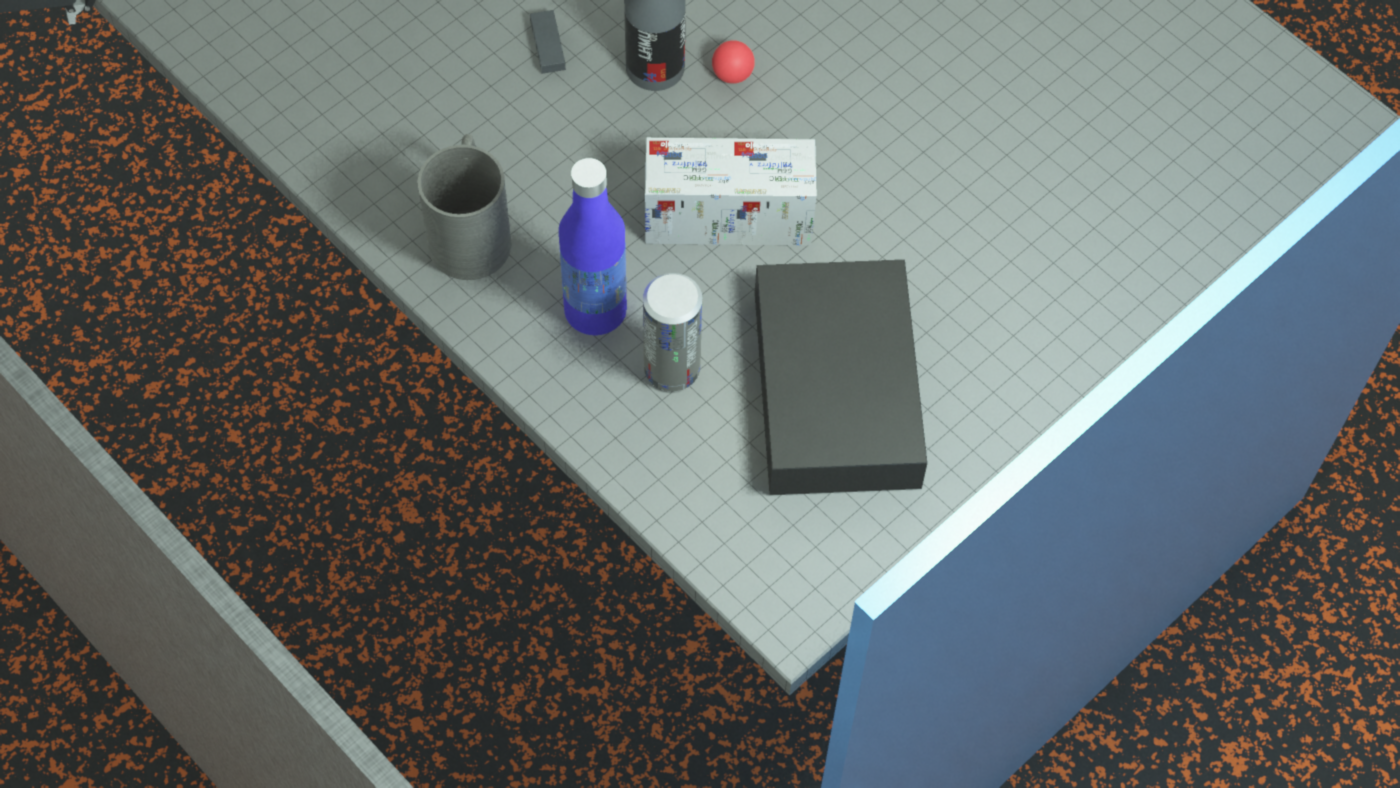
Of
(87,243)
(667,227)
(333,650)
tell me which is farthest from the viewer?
(87,243)

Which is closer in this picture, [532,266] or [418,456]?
[532,266]

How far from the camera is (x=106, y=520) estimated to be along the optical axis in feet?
6.474

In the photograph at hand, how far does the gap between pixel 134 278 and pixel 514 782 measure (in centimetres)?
87.7

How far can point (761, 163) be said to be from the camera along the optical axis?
2.203 meters

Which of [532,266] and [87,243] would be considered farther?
[87,243]

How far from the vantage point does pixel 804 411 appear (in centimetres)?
211.7

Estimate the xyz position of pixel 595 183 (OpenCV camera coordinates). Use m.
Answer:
(-0.090, -0.182, 2.019)

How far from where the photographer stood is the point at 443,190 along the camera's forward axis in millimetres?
2229

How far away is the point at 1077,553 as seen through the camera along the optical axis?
2.154 metres

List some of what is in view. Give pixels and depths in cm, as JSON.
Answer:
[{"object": "block", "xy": [547, 41], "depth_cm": 236.0}, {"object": "can", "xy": [672, 331], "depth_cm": 208.2}]

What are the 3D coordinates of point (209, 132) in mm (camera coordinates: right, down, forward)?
(-676, -361, 3219)

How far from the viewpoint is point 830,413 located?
6.942 ft

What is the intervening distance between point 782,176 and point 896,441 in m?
0.282

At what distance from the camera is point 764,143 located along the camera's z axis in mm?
2214

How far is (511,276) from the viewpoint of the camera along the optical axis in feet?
7.359

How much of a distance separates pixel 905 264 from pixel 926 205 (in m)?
0.118

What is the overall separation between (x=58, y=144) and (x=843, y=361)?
150.2cm
